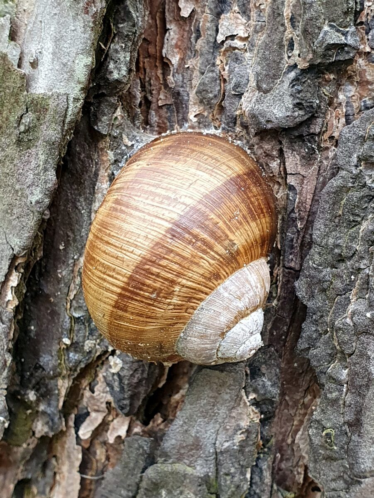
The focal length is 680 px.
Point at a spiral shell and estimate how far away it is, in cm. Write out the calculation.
Location: (182, 251)
Opposite edges: (164, 361), (201, 134)
Apparent size = √((201 − 164)² + (361 − 134)²) = 230 px
True size ≈ 3.8 cm
Distance = focal length × true size / apparent size = 680 × 3.8 / 230 = 11.2 cm
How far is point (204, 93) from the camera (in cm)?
12.3
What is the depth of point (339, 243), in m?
0.112
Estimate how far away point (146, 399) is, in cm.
13.3
